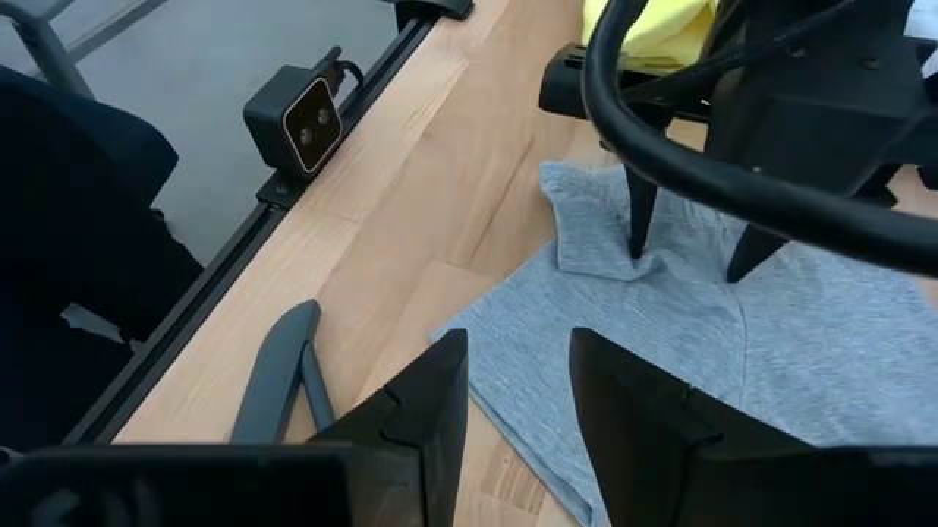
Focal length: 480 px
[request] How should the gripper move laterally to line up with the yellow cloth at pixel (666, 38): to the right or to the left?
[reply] Right
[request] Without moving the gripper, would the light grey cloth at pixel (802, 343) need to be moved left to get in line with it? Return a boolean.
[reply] True
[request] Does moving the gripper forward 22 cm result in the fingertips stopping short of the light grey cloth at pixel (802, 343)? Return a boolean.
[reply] False
